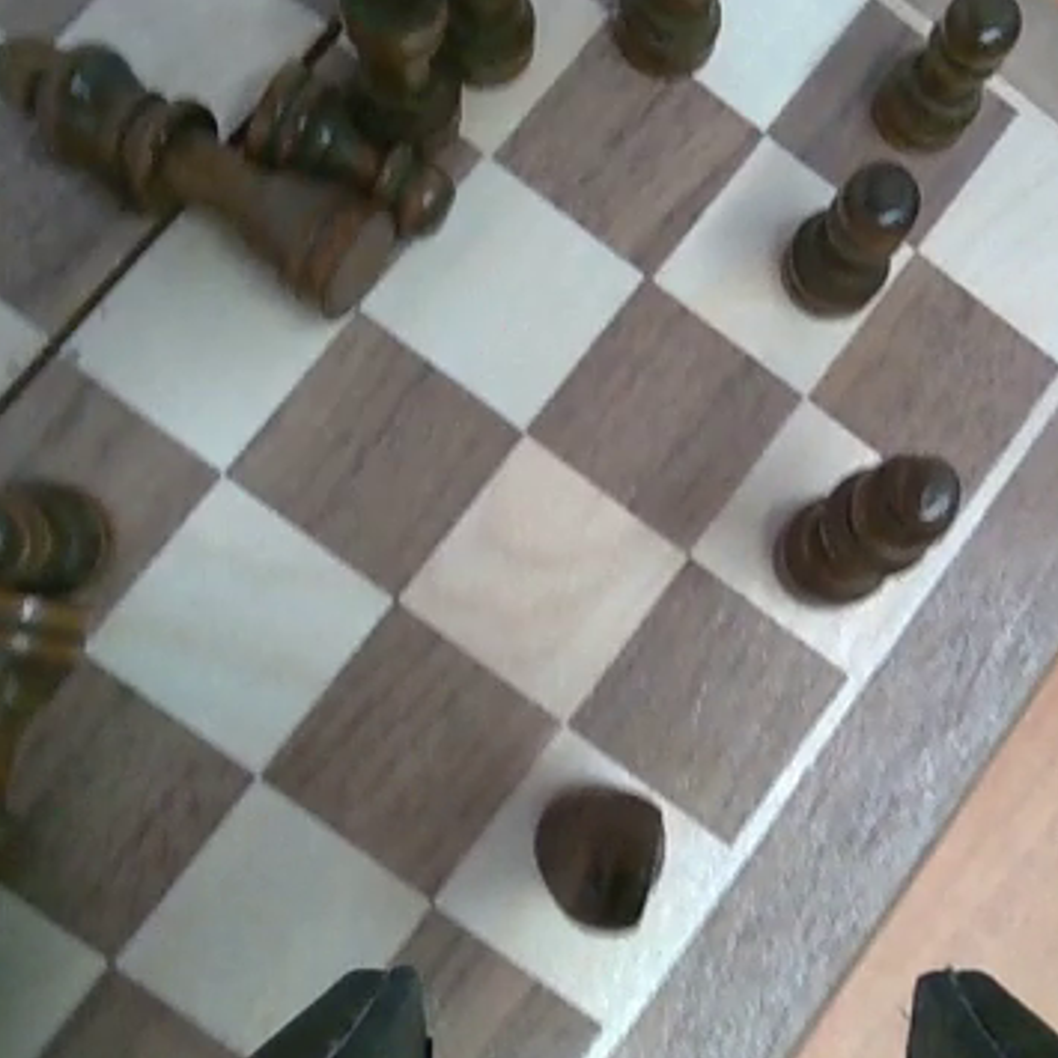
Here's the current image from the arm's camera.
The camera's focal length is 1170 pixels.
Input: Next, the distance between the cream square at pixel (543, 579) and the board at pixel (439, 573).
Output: Roughly 0.6 in.
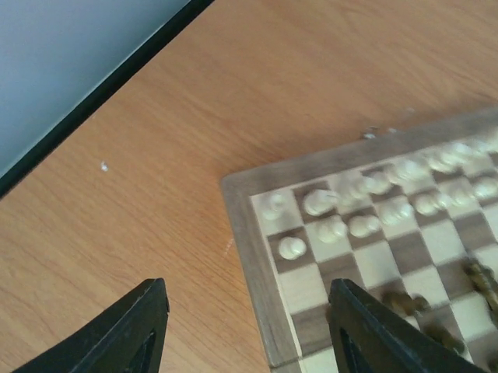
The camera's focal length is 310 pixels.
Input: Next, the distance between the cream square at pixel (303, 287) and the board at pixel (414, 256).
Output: Roughly 3.7 in.
